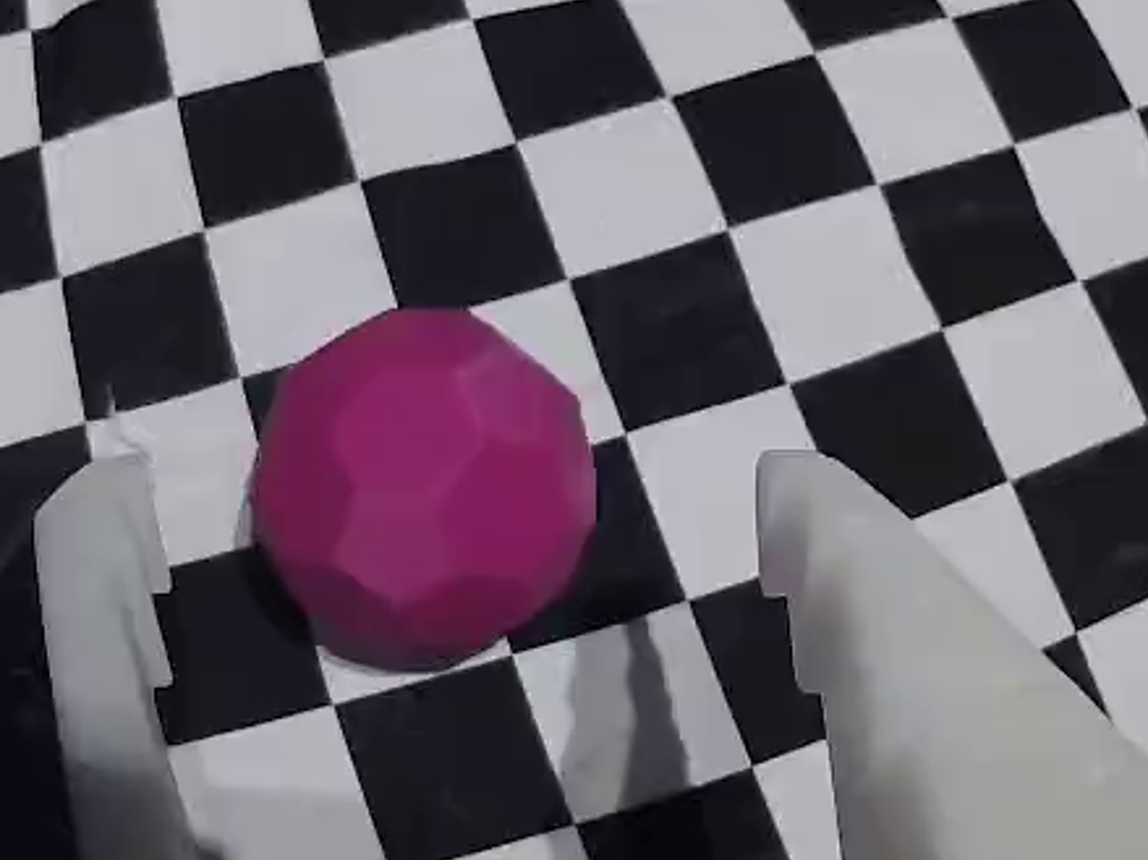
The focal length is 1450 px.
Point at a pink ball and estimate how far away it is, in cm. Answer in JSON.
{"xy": [424, 487], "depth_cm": 12.3}
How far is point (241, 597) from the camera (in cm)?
14.7
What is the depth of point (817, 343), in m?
0.17
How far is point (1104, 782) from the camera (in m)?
0.07
